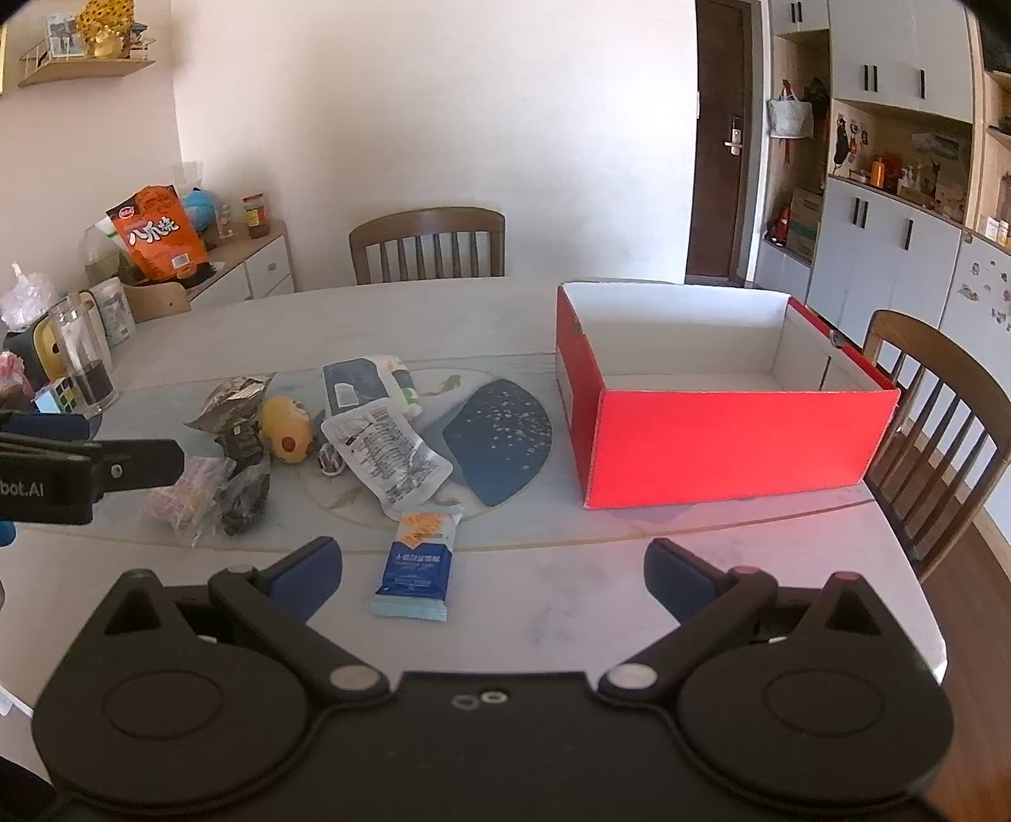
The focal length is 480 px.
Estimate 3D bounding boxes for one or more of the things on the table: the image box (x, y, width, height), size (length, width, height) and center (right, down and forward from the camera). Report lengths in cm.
1. blue snack packet: [370, 505, 92, 117], [9.0, 4.7, 1.5], [-5.8, 10.0, 30.8] cm

